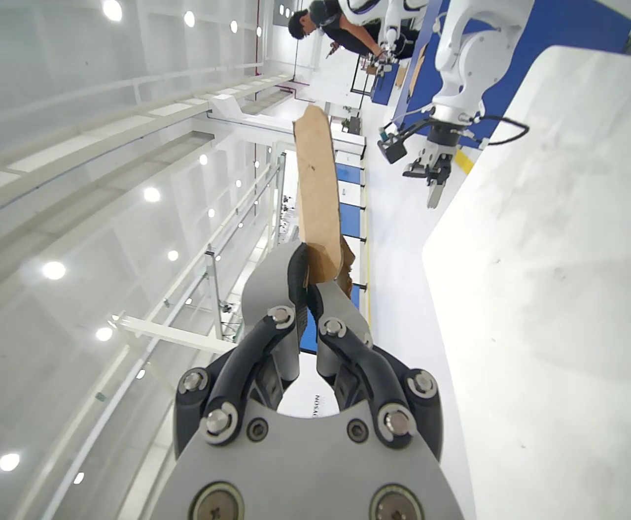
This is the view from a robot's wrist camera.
range to the table @ (543, 257)	0.37 m
the surface at (143, 383) depth estimate	4.12 m
depth reading for the surface at (67, 383)	3.04 m
the surface at (50, 274) z-depth	2.83 m
the surface at (427, 80) observed depth	0.87 m
camera range gap the surface at (51, 281) over the surface at (504, 357)	2.46 m
the surface at (253, 500) distance from lens	0.05 m
